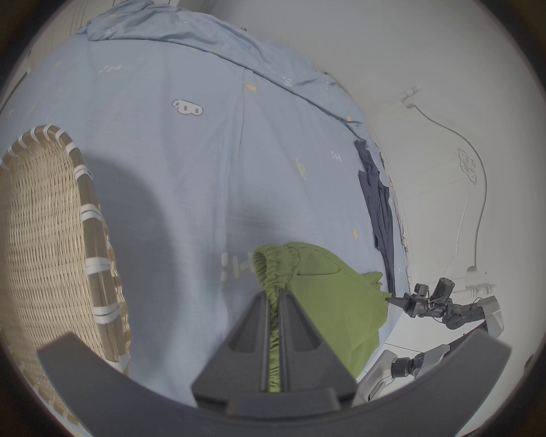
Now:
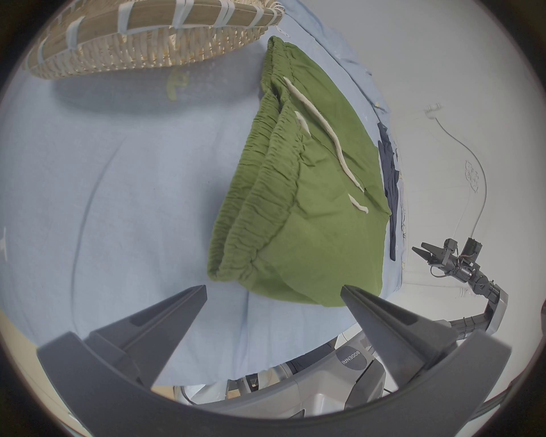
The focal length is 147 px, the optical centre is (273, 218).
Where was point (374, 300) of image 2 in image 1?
on the gripper
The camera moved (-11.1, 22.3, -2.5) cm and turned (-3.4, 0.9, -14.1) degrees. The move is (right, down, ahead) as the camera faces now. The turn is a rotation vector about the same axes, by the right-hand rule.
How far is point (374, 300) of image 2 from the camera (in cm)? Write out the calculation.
Same point in image 1: it moves with the camera, so can't triangulate
Depth by eye ≈ 6.5 cm
